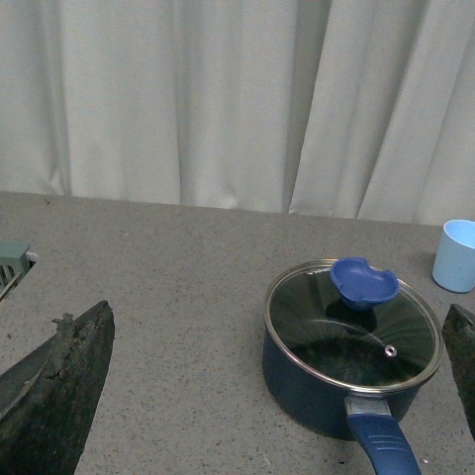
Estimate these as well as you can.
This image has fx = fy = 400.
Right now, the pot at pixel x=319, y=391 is 26 centimeters from the gripper tips.
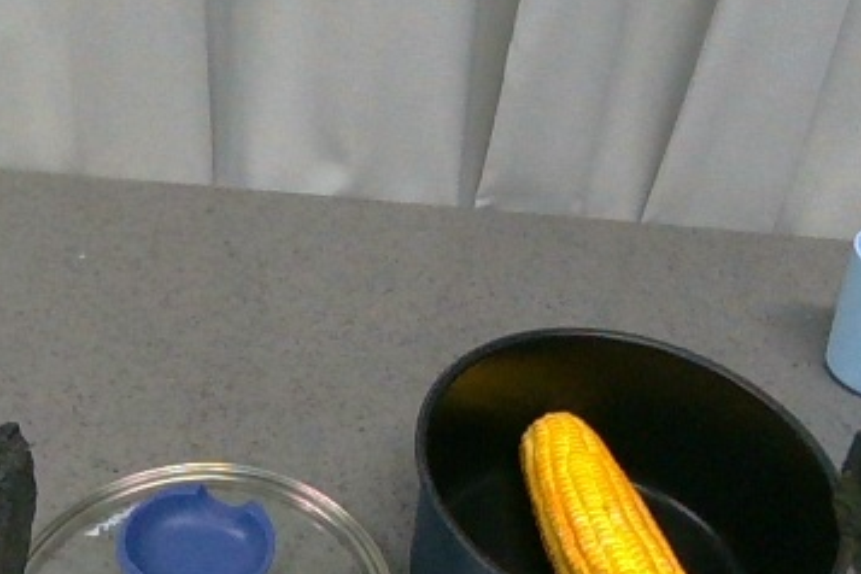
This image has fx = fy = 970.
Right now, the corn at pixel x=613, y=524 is 31 centimeters from the gripper tips.
